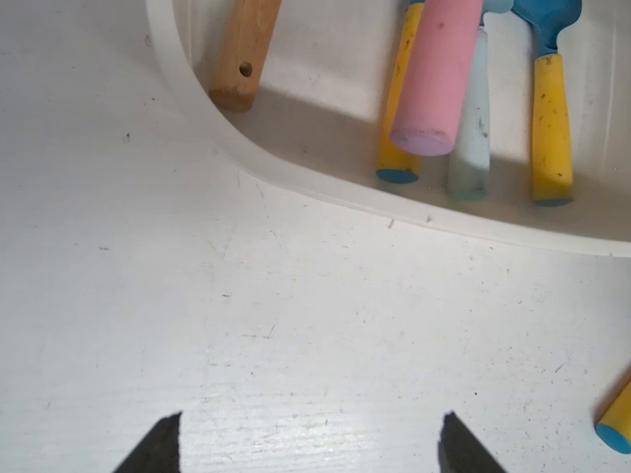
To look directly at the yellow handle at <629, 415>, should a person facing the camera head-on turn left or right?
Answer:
left
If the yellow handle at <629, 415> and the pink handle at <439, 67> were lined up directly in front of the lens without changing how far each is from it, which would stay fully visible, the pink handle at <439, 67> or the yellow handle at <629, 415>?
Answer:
the pink handle
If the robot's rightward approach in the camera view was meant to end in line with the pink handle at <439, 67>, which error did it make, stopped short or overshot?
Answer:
stopped short
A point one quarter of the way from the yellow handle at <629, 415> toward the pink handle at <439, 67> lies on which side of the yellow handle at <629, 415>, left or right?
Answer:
left
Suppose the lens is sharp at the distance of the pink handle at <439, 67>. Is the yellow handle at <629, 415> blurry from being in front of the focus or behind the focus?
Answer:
behind the focus
